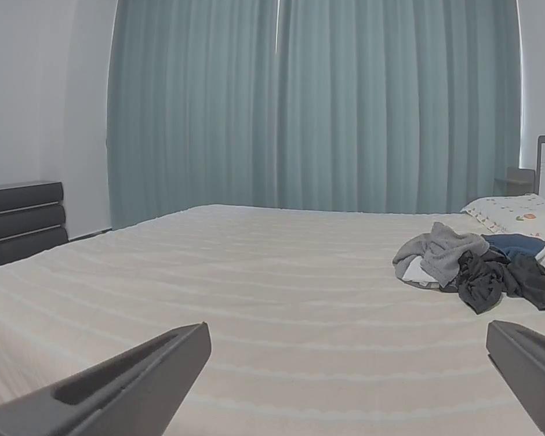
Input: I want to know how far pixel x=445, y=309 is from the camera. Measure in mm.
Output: 561
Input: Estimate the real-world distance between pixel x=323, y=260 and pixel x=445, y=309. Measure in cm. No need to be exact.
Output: 41
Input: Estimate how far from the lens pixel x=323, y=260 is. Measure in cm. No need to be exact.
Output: 90
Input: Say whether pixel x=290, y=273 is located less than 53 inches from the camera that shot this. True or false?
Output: true
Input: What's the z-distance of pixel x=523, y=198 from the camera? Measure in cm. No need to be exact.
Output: 120
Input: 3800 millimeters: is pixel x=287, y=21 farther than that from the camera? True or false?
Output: false
